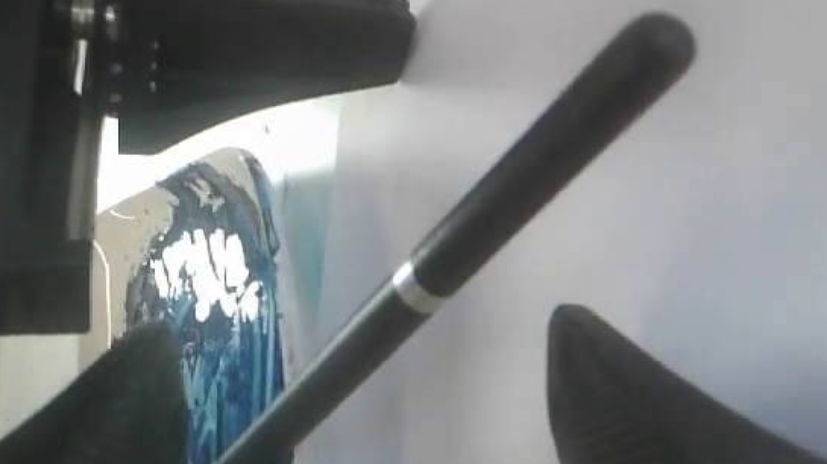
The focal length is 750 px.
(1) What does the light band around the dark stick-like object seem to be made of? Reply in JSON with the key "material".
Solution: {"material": "metal"}
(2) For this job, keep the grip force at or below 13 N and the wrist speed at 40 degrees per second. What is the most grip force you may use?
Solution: 13 N
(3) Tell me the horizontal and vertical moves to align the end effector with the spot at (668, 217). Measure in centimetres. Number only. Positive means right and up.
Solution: [5.3, 2.1]
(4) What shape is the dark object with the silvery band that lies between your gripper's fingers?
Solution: Long, thin rod with a rounded end
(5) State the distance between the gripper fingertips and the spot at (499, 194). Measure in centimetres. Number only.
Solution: 3.9
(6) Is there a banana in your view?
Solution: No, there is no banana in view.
